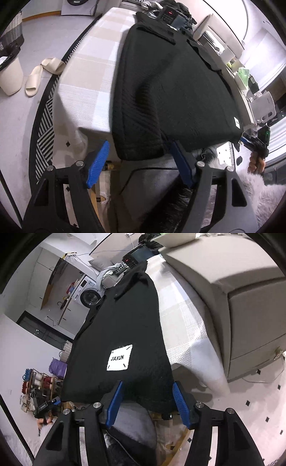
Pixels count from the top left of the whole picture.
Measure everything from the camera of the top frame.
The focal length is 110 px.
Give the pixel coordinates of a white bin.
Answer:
[8,75]

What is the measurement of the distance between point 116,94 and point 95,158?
0.100m

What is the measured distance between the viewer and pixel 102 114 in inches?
5.53

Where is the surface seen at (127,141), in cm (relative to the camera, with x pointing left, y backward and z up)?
(1.6, -13.2, -3.3)

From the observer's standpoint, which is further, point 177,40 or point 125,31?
point 177,40

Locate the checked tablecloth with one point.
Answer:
(89, 71)

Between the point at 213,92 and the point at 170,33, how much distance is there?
365 mm

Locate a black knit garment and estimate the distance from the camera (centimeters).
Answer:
[170,86], 21.5 centimeters

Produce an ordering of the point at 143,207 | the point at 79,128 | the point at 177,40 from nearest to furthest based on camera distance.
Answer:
the point at 79,128 < the point at 143,207 < the point at 177,40

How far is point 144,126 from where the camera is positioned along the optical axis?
5.58 inches

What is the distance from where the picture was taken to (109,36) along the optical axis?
0.219 m

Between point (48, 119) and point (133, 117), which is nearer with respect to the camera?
point (133, 117)

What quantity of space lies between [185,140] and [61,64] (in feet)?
2.871

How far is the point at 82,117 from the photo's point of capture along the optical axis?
0.422ft

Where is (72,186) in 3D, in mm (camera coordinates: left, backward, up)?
(43, -48, -45)

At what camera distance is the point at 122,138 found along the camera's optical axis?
5.18 inches

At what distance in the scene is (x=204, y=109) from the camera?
0.784 ft

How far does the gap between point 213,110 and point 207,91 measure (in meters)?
0.071

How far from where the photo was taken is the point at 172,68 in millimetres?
257

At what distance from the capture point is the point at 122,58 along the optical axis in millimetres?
191
